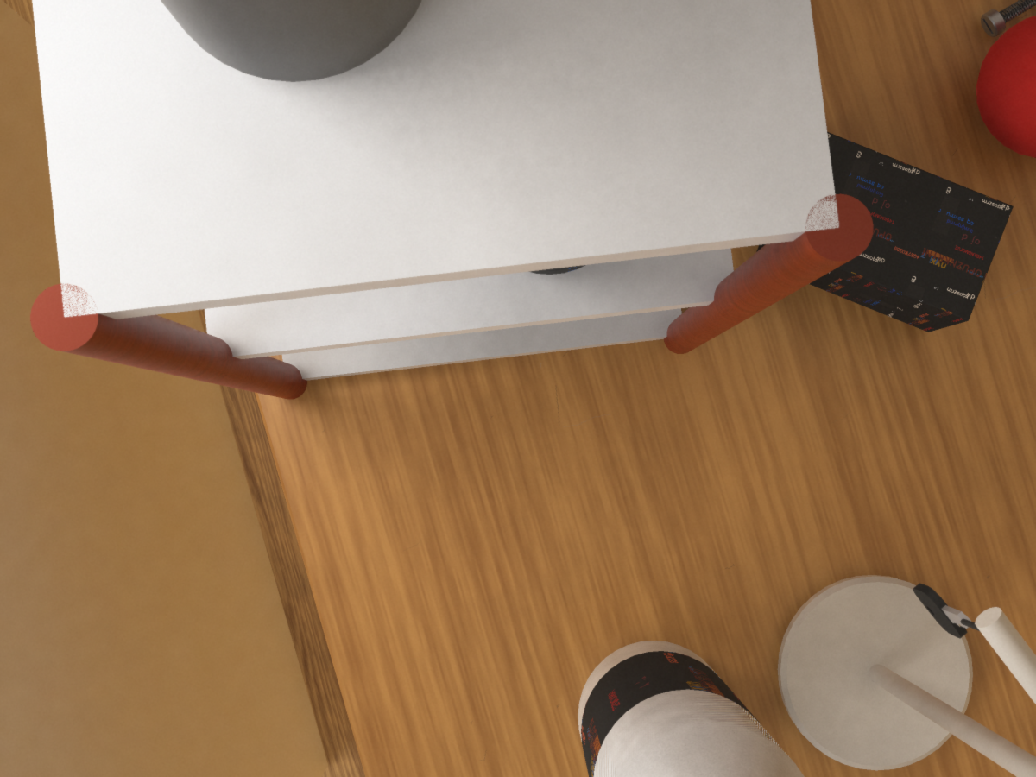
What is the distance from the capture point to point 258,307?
0.57 metres

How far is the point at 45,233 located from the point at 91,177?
2.630ft

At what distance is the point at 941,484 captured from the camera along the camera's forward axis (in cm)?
76.7

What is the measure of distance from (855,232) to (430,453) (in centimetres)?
41.7

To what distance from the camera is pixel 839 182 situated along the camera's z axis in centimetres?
70.4

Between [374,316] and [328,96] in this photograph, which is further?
[374,316]

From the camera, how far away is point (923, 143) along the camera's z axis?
0.78m

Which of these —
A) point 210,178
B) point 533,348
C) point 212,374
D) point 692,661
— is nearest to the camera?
point 210,178

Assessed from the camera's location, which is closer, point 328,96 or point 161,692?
point 328,96

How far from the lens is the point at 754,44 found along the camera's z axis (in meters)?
0.39

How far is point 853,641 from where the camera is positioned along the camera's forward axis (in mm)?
749

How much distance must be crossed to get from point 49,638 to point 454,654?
306 millimetres

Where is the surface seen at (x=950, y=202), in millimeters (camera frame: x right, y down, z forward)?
(233, -100, 703)

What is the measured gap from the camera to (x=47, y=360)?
1.05 m

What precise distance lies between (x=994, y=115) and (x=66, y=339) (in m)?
0.55

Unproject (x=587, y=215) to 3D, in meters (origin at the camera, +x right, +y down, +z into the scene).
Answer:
(0.021, -0.051, 0.389)

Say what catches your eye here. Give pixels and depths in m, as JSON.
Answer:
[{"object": "key", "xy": [942, 610], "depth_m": 0.450}]

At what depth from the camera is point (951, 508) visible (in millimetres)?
766
